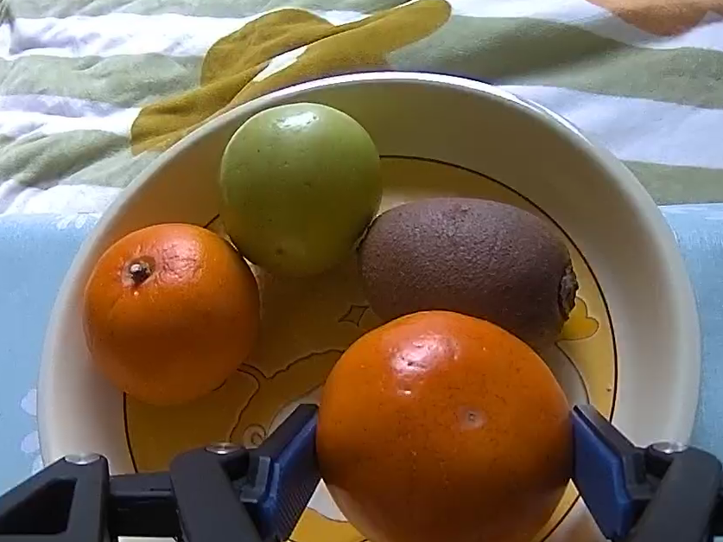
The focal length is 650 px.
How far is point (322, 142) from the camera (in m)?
0.196
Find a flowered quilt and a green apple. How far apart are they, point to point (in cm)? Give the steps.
Flowered quilt: pixel (2, 35), depth ≈ 72.4 cm
Green apple: pixel (300, 168), depth ≈ 19.3 cm
Difference in the image plane ≈ 65.5 cm
Depth difference = 72.4 - 19.3 = 53.1 cm
Distance = sqrt(difference in the image plane^2 + depth difference^2) = sqrt(65.5^2 + 53.1^2) = 84.3 cm
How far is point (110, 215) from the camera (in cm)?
21.0
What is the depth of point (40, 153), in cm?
55.1
